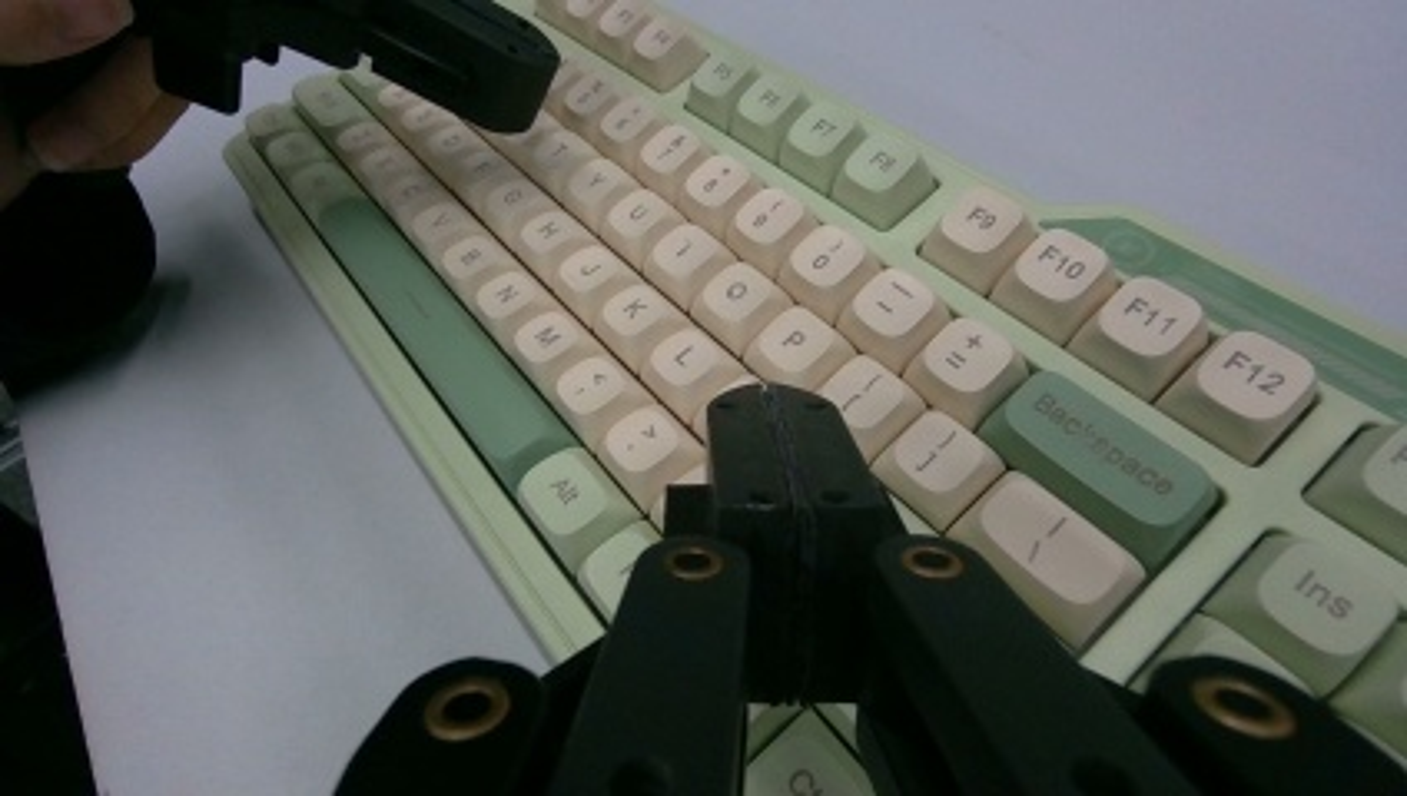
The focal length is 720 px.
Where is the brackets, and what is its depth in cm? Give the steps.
Pixel: (864, 399)
Edge pixels: (841, 373), (898, 433)
Apparent size = sqrt((898 - 841)^2 + (433 - 373)^2) = 83 px
Physical size ≈ 1.6 cm
Distance from the camera = focal length * physical size / apparent size = 720 * 1.6 / 83 = 13.9 cm
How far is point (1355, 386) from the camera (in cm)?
12.6
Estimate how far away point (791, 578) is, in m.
0.075
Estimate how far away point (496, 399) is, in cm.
16.1
